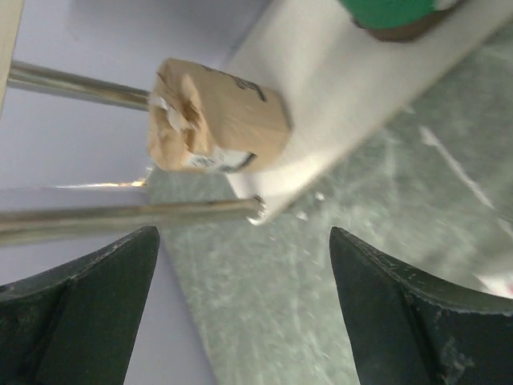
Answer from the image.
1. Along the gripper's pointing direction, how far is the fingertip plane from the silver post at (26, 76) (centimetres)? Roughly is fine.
17 cm more.
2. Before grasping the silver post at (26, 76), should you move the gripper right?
nope
